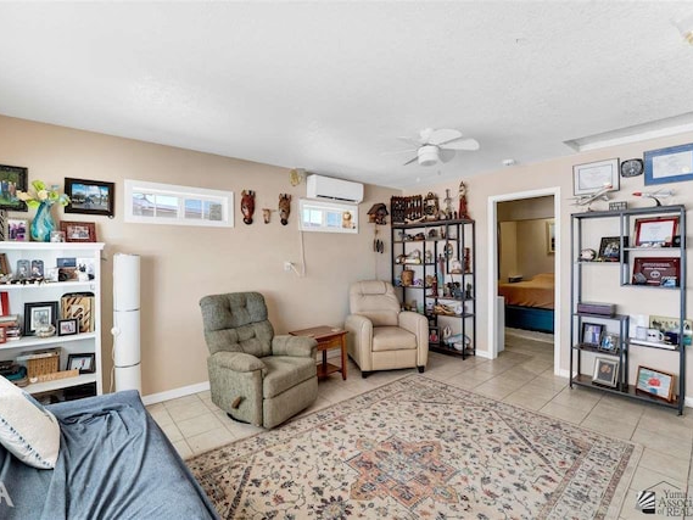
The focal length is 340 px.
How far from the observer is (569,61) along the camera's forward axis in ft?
6.39

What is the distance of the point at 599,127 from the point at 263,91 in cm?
277

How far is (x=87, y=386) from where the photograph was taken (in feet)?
9.09

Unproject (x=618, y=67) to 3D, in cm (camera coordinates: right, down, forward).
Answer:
(159, -113, 202)

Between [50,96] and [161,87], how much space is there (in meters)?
0.83

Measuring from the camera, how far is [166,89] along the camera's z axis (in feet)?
7.14

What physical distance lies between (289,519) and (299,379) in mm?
1166

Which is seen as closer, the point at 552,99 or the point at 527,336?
the point at 552,99

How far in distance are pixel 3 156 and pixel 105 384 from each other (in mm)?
2013

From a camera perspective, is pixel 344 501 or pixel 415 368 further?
pixel 415 368

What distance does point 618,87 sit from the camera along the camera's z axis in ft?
7.35

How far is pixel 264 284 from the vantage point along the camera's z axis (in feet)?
12.9

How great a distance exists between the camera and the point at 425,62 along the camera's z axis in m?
1.93

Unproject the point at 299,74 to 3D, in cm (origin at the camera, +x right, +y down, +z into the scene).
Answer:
(-29, -112, 203)

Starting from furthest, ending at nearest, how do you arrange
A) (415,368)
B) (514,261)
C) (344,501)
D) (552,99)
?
(514,261) > (415,368) > (552,99) > (344,501)

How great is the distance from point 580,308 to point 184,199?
4.19 meters

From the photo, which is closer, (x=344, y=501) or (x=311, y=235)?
(x=344, y=501)

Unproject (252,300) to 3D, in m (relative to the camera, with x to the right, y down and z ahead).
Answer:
(-0.98, 0.42, 3.46)

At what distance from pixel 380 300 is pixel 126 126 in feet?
11.1

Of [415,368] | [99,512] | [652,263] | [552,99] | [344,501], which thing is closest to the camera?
[99,512]

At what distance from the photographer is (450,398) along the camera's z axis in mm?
3240

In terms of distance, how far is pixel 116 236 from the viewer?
296 cm

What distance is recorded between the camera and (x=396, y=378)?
379 cm
